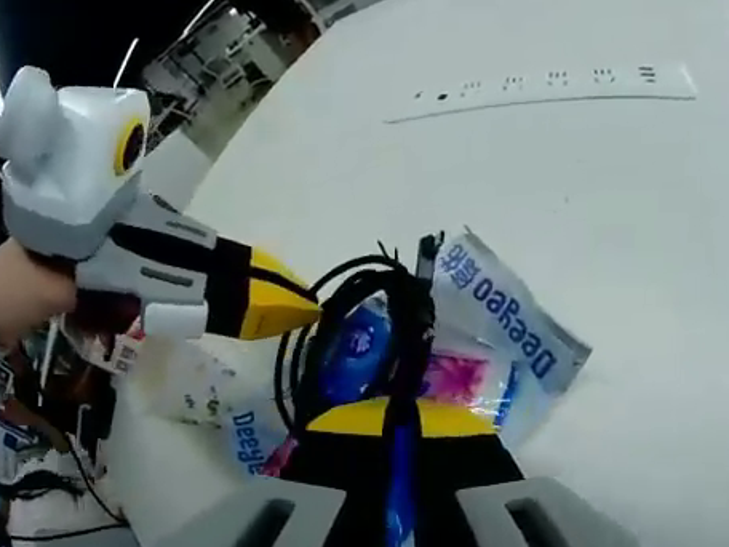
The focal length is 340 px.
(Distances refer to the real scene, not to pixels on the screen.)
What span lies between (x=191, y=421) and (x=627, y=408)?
267 millimetres

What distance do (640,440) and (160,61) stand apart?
19.826 ft

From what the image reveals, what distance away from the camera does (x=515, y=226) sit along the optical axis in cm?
18.7

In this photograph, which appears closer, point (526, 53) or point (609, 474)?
point (609, 474)

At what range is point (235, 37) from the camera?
3.946 m

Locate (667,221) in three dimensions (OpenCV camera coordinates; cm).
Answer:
(16.5, -2.6, 12.8)

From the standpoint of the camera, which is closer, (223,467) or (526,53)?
(223,467)

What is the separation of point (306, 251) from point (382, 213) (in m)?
0.077

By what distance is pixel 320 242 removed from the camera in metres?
0.285

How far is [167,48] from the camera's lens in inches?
147.63

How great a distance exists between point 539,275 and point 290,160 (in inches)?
13.33

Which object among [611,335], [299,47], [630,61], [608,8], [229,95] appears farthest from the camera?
[229,95]

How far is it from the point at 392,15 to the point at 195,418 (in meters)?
0.746

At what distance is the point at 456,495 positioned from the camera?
0.057 metres

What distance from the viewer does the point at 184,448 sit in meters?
0.266

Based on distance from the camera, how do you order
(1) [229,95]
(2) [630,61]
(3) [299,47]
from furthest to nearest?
(1) [229,95]
(3) [299,47]
(2) [630,61]

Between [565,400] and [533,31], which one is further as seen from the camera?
[533,31]

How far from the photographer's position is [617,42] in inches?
7.77

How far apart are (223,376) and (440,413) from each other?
7.38 inches

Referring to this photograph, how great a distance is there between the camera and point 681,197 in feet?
0.412

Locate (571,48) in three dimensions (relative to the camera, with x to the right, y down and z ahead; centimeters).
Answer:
(19.7, -21.8, 22.8)

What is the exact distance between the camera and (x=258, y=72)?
11.869 feet

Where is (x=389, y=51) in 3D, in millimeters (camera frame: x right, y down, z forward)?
(30, -335, 432)
